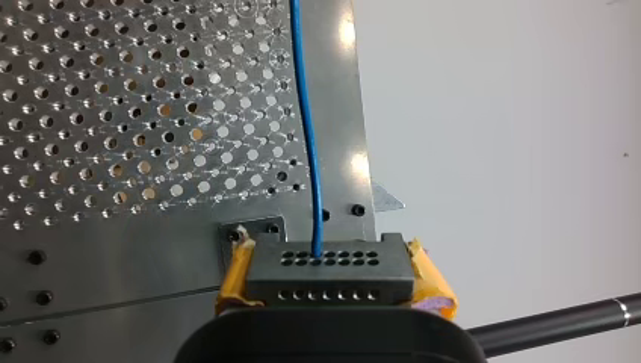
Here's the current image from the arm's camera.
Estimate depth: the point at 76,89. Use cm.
Approximately 33 cm.
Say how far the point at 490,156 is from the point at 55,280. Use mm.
Roughly 378 mm in a straight line.
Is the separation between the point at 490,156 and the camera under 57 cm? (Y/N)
Y.
